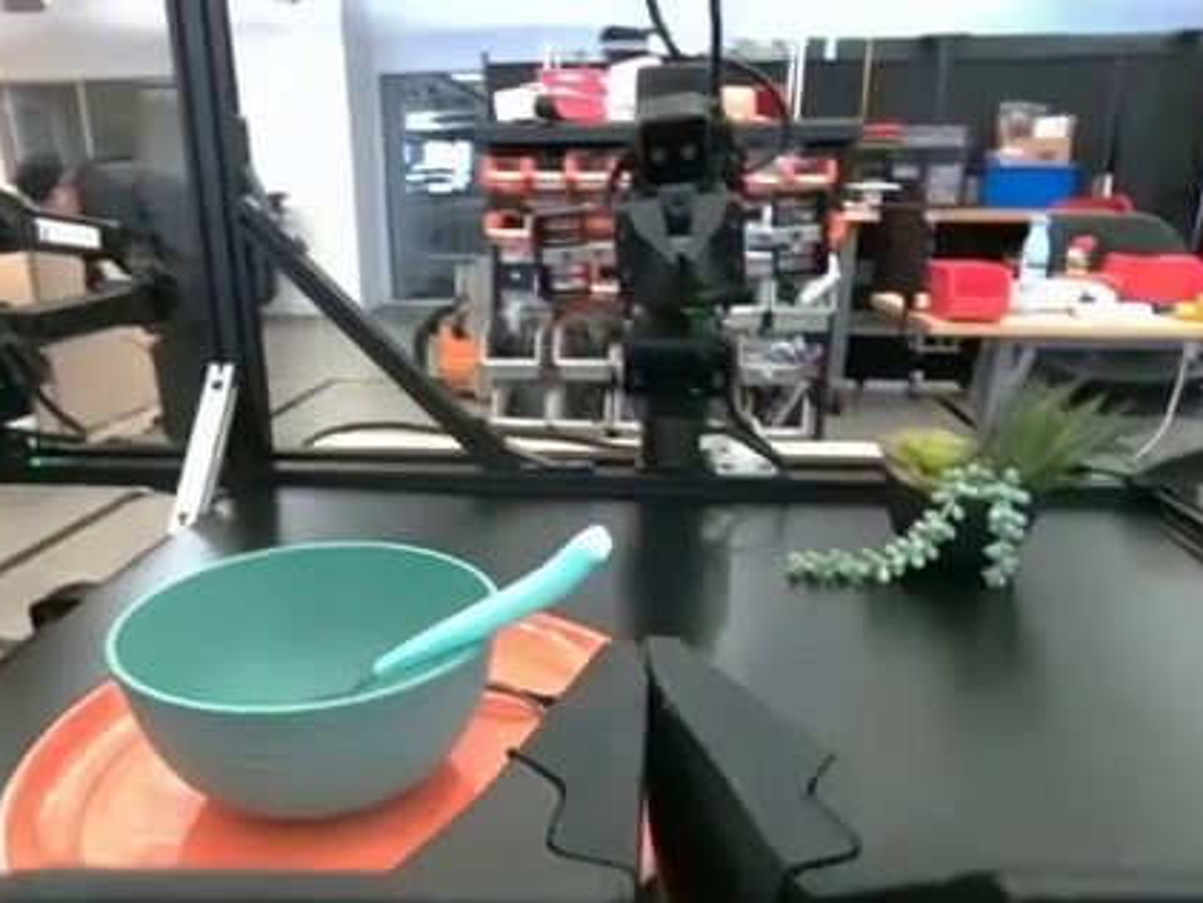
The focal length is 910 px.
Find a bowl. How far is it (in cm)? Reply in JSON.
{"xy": [241, 652], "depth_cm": 41.1}
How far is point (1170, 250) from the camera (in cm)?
278.3
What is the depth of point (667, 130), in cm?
56.3
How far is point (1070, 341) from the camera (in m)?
2.071
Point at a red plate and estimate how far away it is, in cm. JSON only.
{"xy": [95, 810], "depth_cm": 36.0}
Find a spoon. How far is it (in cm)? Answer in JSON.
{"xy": [470, 627], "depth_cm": 33.1}
